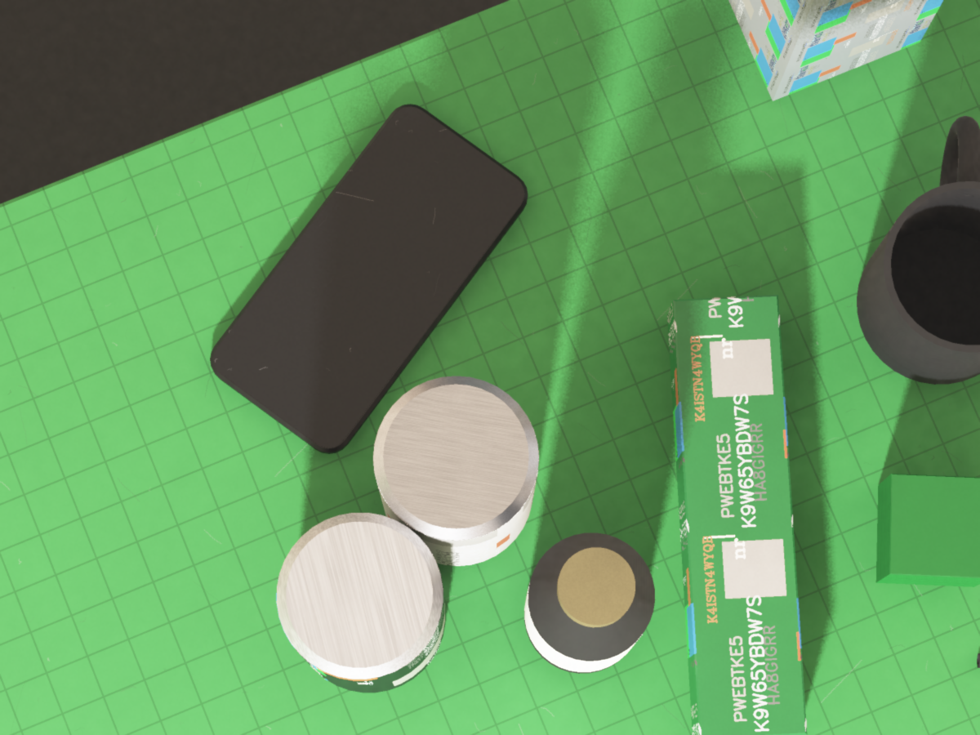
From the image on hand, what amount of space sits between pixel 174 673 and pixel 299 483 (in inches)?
3.87

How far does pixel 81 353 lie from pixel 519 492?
0.239 m

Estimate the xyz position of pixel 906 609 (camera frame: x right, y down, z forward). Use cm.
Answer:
(18.1, 10.5, 129.8)

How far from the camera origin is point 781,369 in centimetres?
127.4

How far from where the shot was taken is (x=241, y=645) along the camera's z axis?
129.4 cm

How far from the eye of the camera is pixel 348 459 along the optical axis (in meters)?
1.307

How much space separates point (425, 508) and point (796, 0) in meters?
0.254

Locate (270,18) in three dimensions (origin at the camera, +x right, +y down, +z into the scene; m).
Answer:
(-0.169, -0.269, 2.299)

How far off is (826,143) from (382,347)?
21.9cm

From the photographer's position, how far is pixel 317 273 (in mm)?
1311

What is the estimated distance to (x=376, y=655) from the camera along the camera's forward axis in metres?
1.172

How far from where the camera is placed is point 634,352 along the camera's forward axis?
4.315 feet

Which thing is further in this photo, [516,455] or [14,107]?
[14,107]

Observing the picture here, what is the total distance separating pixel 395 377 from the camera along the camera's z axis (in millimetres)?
1306

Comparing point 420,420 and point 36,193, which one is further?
point 36,193

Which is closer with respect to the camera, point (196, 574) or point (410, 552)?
point (410, 552)

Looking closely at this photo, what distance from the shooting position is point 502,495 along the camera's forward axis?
118.2 cm
